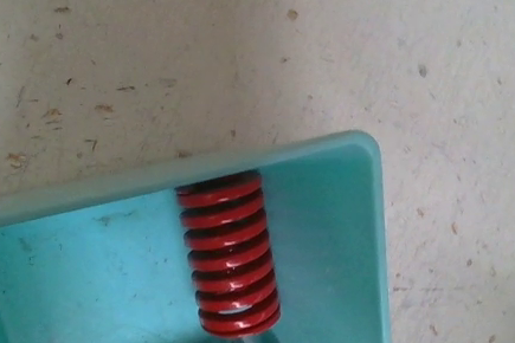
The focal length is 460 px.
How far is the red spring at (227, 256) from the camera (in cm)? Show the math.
Real size ≈ 2.7 cm
Edges: (189, 263), (270, 250)
Size in pixels = sqrt((270 - 189)^2 + (263 - 250)^2) = 82 px
Distance = focal length * real size / size in pixels = 460 * 2.7 / 82 = 15.1 cm
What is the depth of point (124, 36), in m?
0.152
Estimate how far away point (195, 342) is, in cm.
17.9
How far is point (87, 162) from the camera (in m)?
0.155
